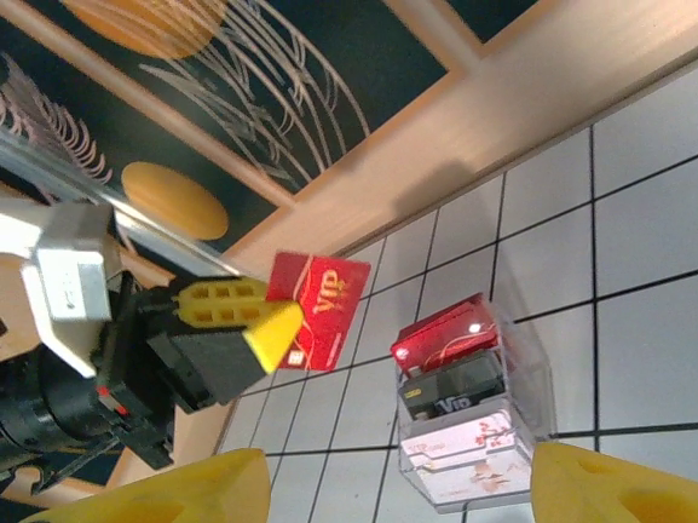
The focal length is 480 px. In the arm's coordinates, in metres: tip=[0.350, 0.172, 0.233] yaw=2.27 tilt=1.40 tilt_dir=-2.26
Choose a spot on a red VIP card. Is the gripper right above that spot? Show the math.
Red VIP card: at (321, 309)
Where the gripper would land: below the image
Offset right in the image ≈ -0.098 m
Offset up in the image ≈ 0.154 m
Image right, in the arm's axes = (cos(yaw), sin(yaw)) = (cos(2.27), sin(2.27)) = (-0.644, 0.765)
Image up, in the arm's axes = (-sin(yaw), cos(yaw)) = (-0.765, -0.644)
Move = offset right * image right + offset up * image up = -0.098 * (-0.644, 0.765) + 0.154 * (-0.765, -0.644) = (-0.055, -0.174) m
Goal = tip + move = (0.350, 0.172) + (-0.055, -0.174) = (0.295, -0.002) m
Length of the move = sqrt((-0.055)^2 + (-0.174)^2) = 0.182 m
Lined up (within 0.02 m)? 0.182 >= 0.02, so no
